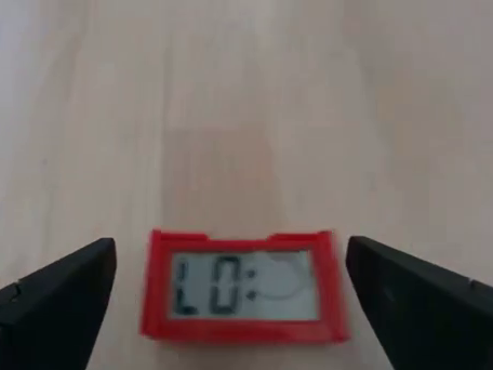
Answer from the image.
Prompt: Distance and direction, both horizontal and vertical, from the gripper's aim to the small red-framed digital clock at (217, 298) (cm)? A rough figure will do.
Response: Left 1 cm, down 2 cm

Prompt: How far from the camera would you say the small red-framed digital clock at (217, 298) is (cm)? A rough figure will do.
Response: Approximately 12 cm

